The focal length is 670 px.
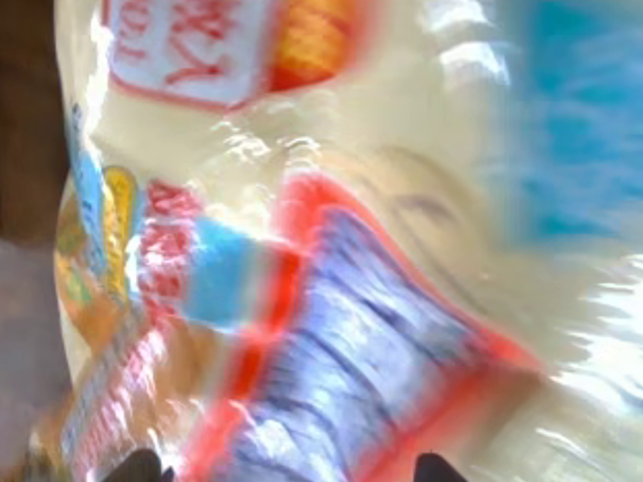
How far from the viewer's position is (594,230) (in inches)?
4.67

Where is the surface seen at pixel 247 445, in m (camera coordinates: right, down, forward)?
(-0.015, 0.040, 0.132)

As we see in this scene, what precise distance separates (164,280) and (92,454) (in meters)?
0.050

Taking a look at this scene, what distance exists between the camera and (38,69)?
128mm

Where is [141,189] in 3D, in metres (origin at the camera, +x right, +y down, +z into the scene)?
(-0.031, -0.009, 0.112)

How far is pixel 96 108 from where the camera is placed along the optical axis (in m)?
0.107

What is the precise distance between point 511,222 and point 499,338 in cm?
2.4

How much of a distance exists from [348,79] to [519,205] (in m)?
0.038

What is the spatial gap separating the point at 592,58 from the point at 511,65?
0.012 meters

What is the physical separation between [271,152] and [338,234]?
18 mm

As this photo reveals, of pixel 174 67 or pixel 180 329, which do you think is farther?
pixel 180 329

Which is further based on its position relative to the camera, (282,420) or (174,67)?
(282,420)

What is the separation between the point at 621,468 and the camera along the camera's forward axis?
5.93 inches

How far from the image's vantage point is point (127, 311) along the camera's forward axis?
0.407 ft

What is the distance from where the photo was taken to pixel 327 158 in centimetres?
10.9

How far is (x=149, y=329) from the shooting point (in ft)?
0.408

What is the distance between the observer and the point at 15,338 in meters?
0.181

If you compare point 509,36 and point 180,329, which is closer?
point 509,36

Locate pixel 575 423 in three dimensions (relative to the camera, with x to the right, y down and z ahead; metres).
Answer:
(0.053, 0.038, 0.142)

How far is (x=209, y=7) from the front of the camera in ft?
0.322

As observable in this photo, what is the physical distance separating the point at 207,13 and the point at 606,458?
0.123 metres
